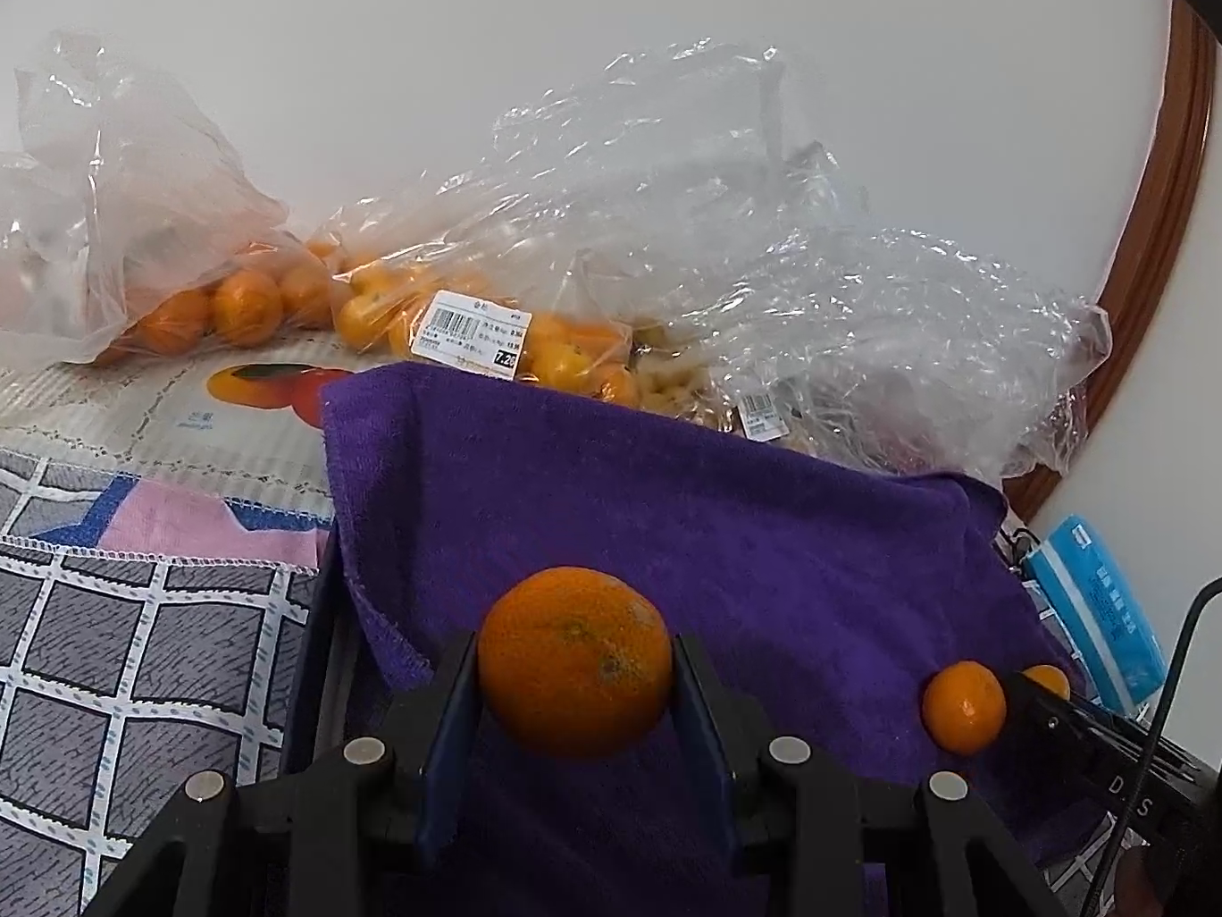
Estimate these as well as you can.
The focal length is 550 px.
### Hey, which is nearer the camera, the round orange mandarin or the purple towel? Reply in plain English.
Should be the round orange mandarin.

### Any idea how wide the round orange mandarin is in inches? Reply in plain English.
It measures about 1.5 in.

